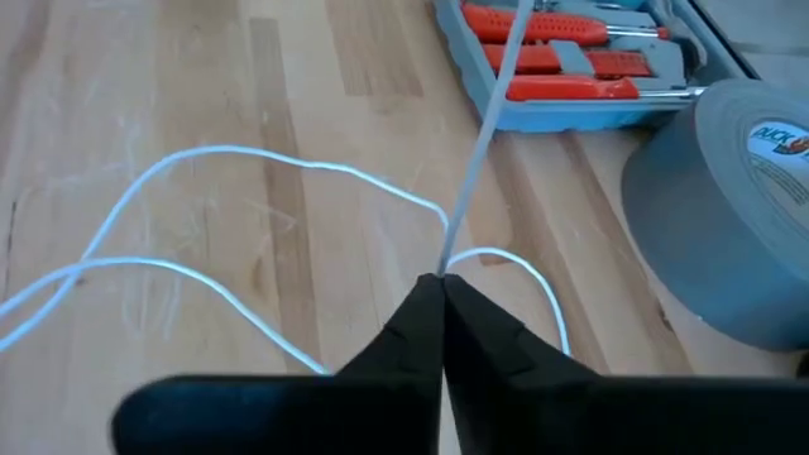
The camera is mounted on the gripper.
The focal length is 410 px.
what's the side-to-side gap from the fingers to the spool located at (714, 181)
Tell me briefly. 12.3 cm right to line up with the spool.
If I'm looking through this camera, how far away is the spool? Answer in a sentence. It's roughly 17.4 cm from the lens.
In the wrist-mounted camera's picture, how far above or below the tool's aim does the spool appear? Tell me briefly. Estimate: 1.2 cm up.
